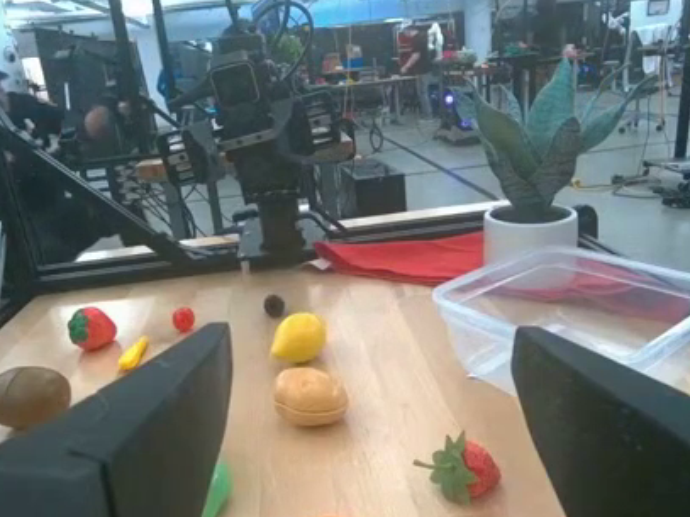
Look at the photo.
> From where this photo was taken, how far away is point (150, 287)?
Close to 73.2 cm.
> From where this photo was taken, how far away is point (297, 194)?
Close to 74.4 cm.
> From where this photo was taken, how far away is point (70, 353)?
Close to 56.0 cm.
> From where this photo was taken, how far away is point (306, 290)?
Close to 66.6 cm.
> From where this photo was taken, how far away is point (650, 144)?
Close to 447.4 cm.
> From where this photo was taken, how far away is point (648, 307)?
Close to 47.8 cm.
